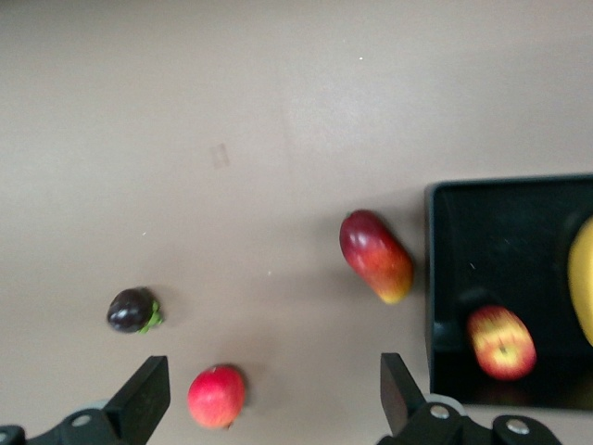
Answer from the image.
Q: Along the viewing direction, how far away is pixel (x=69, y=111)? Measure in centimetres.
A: It's about 50.3cm away.
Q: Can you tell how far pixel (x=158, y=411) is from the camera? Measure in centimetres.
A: Depth: 14.1cm.
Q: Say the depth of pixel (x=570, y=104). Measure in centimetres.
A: Pixel (x=570, y=104) sits about 39.2cm away.
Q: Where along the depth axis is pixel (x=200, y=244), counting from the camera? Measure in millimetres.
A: About 505mm from the camera.
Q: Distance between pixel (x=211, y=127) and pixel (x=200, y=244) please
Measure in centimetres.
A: About 16.0cm, straight-line.
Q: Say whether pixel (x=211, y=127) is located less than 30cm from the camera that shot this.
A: No
